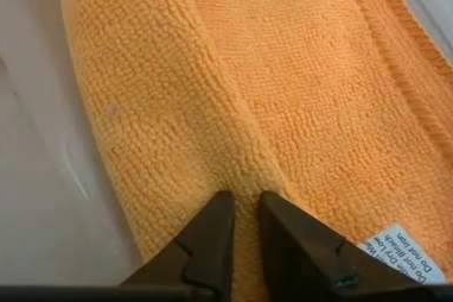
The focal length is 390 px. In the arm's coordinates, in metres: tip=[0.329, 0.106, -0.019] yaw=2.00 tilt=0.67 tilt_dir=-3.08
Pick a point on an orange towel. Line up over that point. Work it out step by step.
Orange towel: pixel (242, 180)
Spot straight below the gripper: (241, 206)
Offset right in the picture: about -0.003 m
Offset up in the picture: about 0.006 m
Picture right, in the arm's axes = (cos(yaw), sin(yaw)) = (cos(2.00), sin(2.00)) = (-0.416, 0.909)
Picture up, in the arm's axes = (-sin(yaw), cos(yaw)) = (-0.909, -0.416)
Move = offset right * picture right + offset up * picture up = -0.003 * (-0.416, 0.909) + 0.006 * (-0.909, -0.416) = (-0.004, -0.005) m
Target = tip + move = (0.329, 0.106) + (-0.004, -0.005) = (0.325, 0.101) m
Length of the move = sqrt((-0.004)^2 + (-0.005)^2) = 0.006 m
Lined up to begin with (within 0.02 m)? 0.006 < 0.02, so yes
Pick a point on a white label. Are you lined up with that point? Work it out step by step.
White label: pixel (406, 255)
Spot straight below the gripper: (241, 206)
Offset right in the picture: about 0.052 m
Offset up in the picture: about -0.014 m
Picture right, in the arm's axes = (cos(yaw), sin(yaw)) = (cos(2.00), sin(2.00)) = (-0.416, 0.909)
Picture up, in the arm's axes = (-sin(yaw), cos(yaw)) = (-0.909, -0.416)
Move = offset right * picture right + offset up * picture up = 0.052 * (-0.416, 0.909) + (-0.014) * (-0.909, -0.416) = (-0.009, 0.053) m
Target = tip + move = (0.329, 0.106) + (-0.009, 0.053) = (0.320, 0.159) m
Length of the move = sqrt((-0.009)^2 + 0.053^2) = 0.054 m
Lined up (within 0.02 m)? 0.054 >= 0.02, so no
